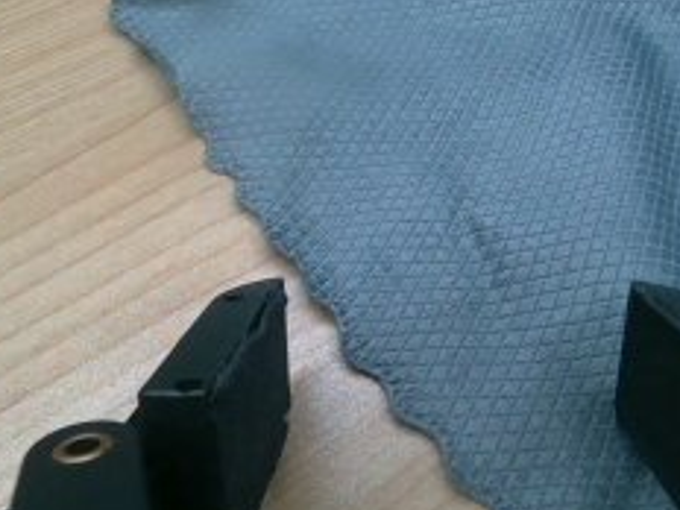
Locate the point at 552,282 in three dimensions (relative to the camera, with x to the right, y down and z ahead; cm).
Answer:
(3.9, 0.5, 11.3)

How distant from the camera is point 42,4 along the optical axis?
0.17m

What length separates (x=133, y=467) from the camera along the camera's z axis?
6.2 centimetres

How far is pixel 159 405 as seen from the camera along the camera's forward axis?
6.6cm

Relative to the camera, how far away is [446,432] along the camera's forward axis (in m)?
0.10

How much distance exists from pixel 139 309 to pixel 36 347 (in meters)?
0.02

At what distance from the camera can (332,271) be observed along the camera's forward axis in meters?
0.12

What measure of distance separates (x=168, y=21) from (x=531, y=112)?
3.67 inches

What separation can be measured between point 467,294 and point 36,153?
0.10m

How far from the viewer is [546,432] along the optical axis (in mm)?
101

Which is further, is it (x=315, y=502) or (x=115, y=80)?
(x=115, y=80)

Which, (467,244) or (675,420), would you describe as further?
(467,244)

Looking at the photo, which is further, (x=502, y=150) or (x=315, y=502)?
(x=502, y=150)

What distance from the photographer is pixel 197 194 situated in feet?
0.44

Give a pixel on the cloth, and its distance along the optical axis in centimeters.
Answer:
(593, 133), 13.7 centimeters

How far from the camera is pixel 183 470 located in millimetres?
67

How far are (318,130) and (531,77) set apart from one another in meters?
0.05

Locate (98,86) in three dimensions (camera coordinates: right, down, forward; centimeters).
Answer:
(-5.6, -3.9, 15.5)
